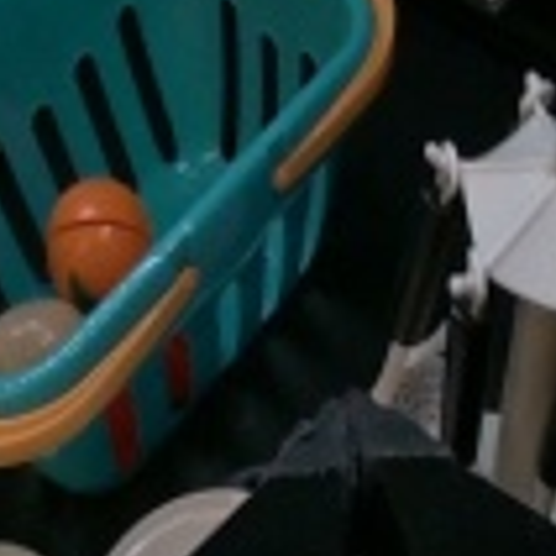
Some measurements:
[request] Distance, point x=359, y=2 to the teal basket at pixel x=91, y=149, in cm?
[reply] about 18.2 cm
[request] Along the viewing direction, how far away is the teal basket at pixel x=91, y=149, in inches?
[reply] about 19.5 in
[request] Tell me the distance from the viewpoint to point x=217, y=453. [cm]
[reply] about 43.5 cm
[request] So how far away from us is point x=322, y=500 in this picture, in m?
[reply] about 0.103 m
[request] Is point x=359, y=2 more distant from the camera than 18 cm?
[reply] yes
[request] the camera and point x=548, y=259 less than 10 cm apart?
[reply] no
